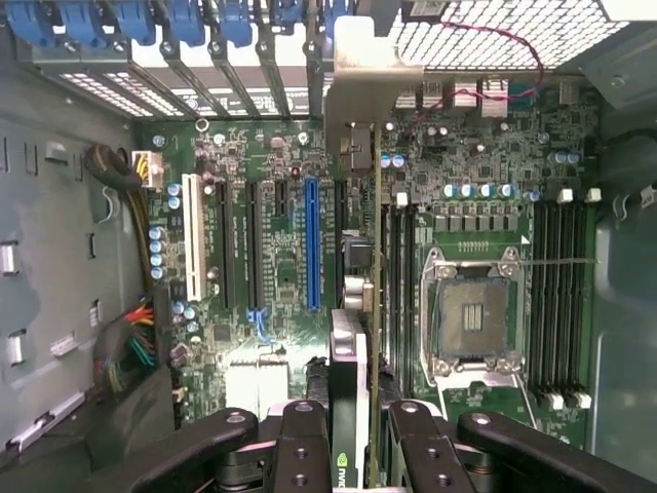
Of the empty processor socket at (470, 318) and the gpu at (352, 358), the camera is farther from the empty processor socket.
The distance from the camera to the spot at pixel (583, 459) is 0.082 metres.
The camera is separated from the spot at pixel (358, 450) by 0.126 metres.
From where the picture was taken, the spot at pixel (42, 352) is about 0.183 metres away.
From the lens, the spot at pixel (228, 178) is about 0.280 metres away.
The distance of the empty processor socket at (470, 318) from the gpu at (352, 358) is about 0.194 metres.
